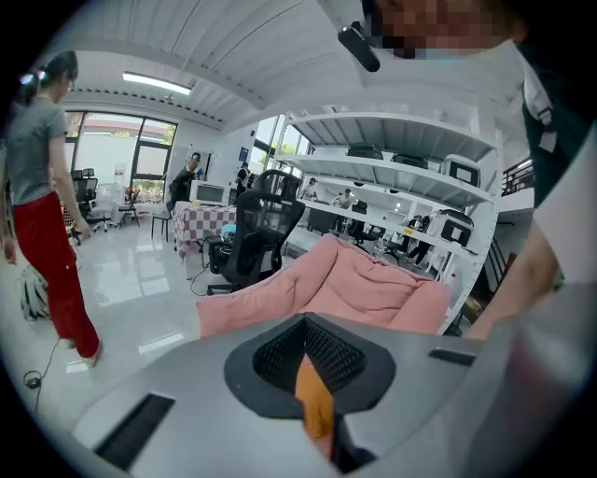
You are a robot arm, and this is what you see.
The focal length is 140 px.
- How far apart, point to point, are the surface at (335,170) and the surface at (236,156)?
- 3.75 metres
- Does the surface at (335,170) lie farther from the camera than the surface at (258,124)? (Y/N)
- N
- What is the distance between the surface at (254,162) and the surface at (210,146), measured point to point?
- 1.62 metres
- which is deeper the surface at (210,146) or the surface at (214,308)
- the surface at (210,146)
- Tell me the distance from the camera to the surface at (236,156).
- 3.71 metres
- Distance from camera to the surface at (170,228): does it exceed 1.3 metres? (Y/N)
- Y
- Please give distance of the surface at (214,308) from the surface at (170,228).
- 2.72 metres
